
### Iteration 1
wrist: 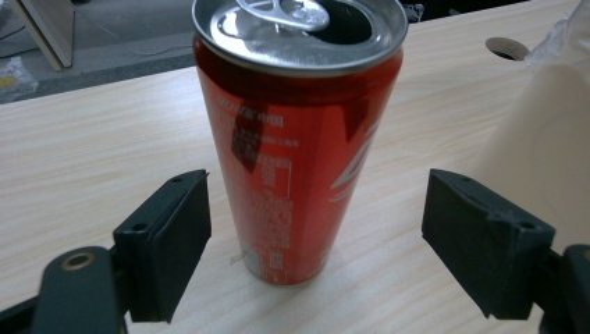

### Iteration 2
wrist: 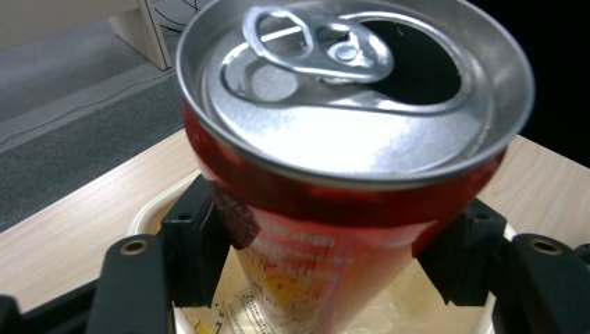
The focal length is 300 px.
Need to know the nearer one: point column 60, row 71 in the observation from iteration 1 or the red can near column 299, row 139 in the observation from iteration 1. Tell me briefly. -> Going with the red can near column 299, row 139 in the observation from iteration 1.
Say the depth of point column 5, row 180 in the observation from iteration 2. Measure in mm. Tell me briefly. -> About 1106 millimetres.
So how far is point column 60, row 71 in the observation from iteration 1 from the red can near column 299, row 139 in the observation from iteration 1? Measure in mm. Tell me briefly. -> The distance is about 1604 millimetres.
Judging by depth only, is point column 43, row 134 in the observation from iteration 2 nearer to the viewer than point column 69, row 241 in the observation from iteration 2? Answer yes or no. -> no
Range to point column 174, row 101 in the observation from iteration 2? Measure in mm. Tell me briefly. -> Approximately 1405 millimetres.
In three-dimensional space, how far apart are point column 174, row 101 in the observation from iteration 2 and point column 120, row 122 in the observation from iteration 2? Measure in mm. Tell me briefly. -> About 245 millimetres.
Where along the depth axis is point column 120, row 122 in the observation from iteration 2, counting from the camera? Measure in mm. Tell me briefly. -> Maybe 1316 millimetres.
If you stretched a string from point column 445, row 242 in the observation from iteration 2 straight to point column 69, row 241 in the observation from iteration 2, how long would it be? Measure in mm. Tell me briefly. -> Looks like 350 millimetres.
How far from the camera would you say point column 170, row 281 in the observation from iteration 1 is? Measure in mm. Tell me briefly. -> Its depth is about 72 millimetres.
